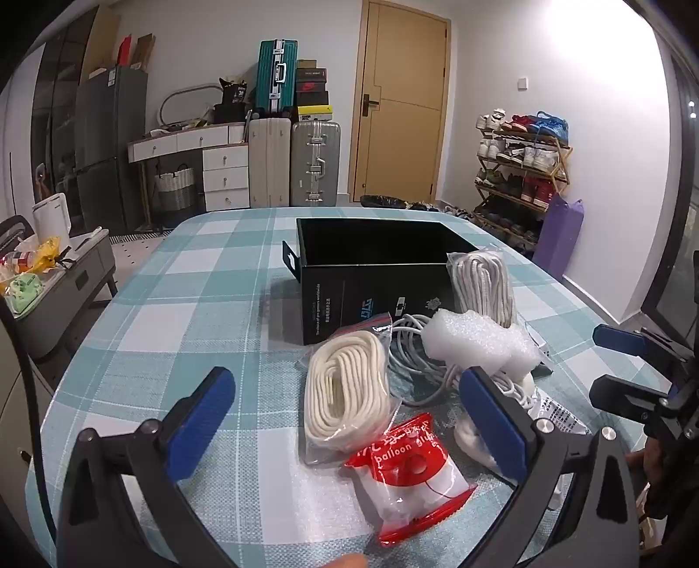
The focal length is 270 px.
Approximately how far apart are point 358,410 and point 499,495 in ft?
0.362

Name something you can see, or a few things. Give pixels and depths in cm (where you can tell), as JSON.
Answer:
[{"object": "desk", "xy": [174, 306], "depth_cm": 24.7}, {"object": "black box", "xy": [371, 244], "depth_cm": 31.0}, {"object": "bagged cream rope", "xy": [344, 393]}]

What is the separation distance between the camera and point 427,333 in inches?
5.76

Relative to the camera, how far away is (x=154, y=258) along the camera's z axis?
33.8cm

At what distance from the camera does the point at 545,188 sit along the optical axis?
1.131 m

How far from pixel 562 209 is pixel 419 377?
1415 mm

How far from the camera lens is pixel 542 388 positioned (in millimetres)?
183

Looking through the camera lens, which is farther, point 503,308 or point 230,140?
point 230,140

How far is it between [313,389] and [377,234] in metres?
0.200

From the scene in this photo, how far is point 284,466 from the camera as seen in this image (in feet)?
0.424

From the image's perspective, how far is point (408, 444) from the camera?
0.410ft

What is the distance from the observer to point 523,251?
141.6cm

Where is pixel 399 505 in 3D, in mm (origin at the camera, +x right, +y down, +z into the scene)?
(25, 103, 97)

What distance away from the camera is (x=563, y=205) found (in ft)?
3.276

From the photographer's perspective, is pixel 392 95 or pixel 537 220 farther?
pixel 392 95

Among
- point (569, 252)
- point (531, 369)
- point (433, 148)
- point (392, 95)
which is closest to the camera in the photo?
point (531, 369)

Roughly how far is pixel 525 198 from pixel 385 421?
65.52 inches

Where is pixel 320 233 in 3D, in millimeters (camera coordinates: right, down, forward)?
(-30, -63, 290)
